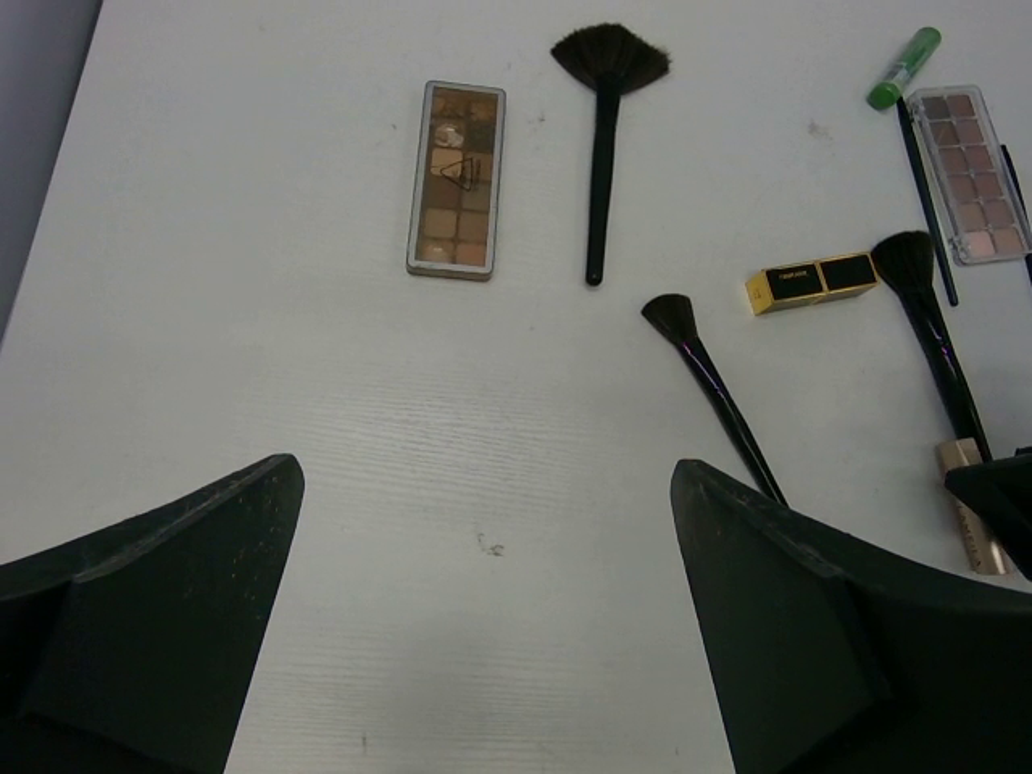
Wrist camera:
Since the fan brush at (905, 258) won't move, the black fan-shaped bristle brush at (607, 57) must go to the right in the image to meet it.
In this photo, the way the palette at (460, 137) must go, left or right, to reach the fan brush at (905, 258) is right.
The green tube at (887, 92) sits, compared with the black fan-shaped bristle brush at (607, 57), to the right in the photo.
